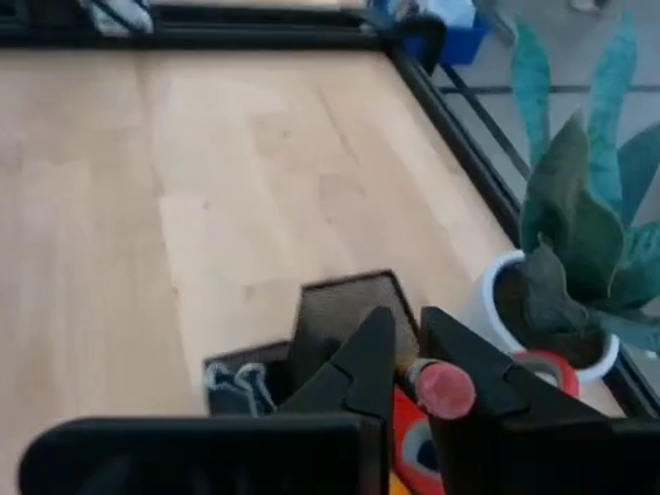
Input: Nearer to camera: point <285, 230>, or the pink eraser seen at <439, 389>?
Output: pink eraser seen at <439, 389>
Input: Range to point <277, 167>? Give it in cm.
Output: 41.2
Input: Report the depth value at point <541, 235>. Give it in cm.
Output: 21.4
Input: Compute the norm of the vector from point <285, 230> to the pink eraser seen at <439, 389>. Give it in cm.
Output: 31.3
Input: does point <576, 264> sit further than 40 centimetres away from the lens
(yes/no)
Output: no
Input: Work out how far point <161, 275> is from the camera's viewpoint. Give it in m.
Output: 0.327
